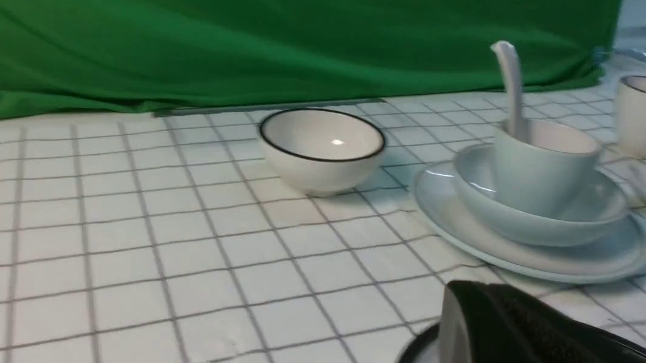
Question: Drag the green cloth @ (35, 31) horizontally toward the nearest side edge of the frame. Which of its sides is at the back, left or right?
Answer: Right.

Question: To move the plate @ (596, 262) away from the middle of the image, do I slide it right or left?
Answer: Right.

